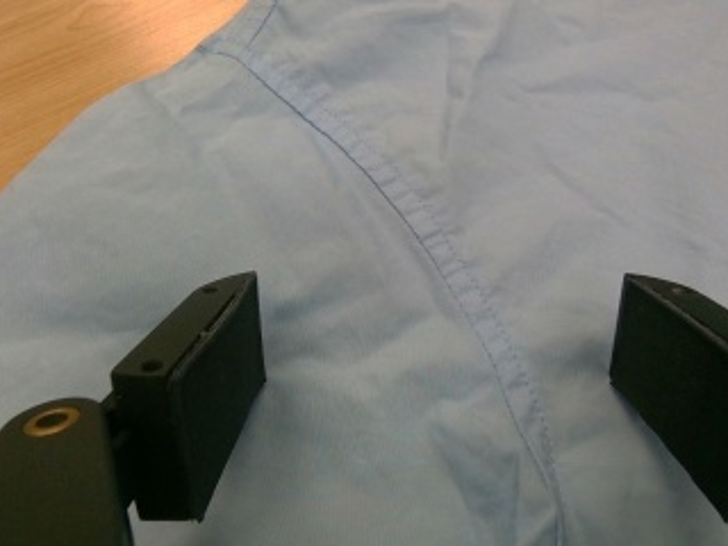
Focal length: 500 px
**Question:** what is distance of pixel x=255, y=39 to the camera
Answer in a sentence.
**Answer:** The camera is 15.1 centimetres from pixel x=255, y=39.

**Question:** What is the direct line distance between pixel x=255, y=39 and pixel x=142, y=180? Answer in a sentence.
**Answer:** The distance is about 5.6 centimetres.

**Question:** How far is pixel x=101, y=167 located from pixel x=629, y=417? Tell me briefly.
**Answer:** Somewhere around 13.4 centimetres.

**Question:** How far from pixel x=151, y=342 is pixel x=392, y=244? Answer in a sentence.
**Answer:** That's roughly 6.3 centimetres.

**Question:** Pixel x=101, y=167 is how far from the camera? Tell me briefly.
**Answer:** Around 12.8 centimetres.

